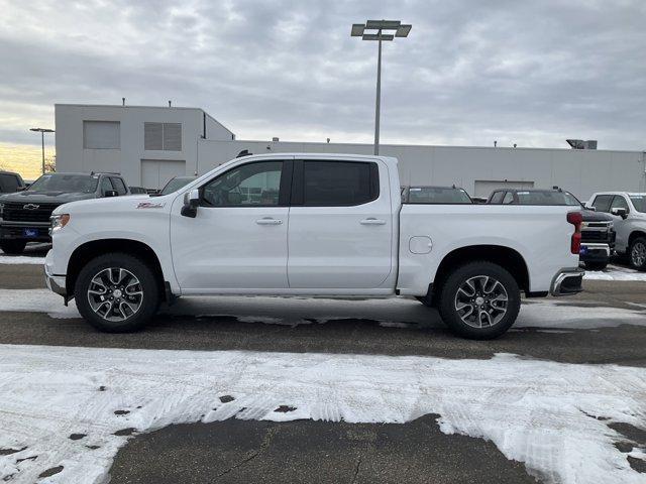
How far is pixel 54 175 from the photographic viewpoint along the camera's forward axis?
13625mm

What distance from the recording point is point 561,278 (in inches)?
229

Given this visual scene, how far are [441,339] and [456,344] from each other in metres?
0.23

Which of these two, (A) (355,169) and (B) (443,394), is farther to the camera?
(A) (355,169)

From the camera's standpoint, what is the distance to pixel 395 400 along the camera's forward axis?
4.26 m

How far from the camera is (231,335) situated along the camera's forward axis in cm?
602

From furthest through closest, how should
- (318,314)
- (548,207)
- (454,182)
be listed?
(454,182), (318,314), (548,207)

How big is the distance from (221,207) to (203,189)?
271 millimetres

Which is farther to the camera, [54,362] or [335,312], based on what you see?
[335,312]

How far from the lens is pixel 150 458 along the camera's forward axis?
3.33 m

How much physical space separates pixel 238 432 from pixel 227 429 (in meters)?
0.09

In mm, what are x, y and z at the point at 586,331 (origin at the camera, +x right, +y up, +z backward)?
(3192, -1080, -6570)

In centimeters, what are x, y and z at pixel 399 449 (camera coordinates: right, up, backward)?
(49, -134, -350)

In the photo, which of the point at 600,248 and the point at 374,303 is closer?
the point at 374,303

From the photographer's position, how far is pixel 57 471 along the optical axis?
10.3ft

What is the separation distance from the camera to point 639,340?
619cm

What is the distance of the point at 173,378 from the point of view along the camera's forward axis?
4625 mm

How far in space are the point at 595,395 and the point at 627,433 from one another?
2.18ft

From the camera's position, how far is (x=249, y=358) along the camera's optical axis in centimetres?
519

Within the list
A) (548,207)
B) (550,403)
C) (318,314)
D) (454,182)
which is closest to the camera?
(550,403)

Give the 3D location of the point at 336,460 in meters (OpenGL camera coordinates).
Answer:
(0.08, -1.35, -3.36)

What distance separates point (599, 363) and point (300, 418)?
124 inches

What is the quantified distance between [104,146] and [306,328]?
37418 mm
